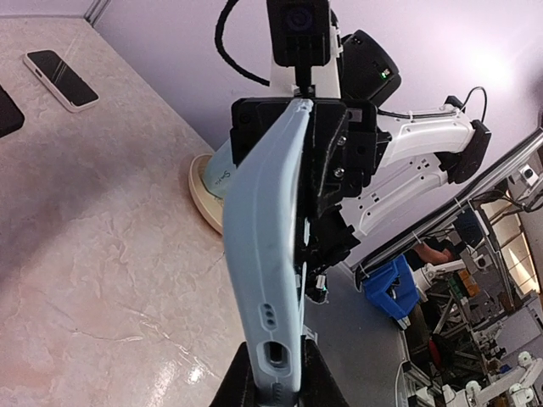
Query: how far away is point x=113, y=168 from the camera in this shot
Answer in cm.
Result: 37.8
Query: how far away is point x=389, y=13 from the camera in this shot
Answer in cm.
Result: 52.8
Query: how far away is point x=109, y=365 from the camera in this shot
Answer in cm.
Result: 22.0
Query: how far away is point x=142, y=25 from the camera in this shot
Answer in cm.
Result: 60.6
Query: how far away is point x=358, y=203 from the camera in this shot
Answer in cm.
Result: 49.0
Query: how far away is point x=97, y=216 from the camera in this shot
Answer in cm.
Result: 31.2
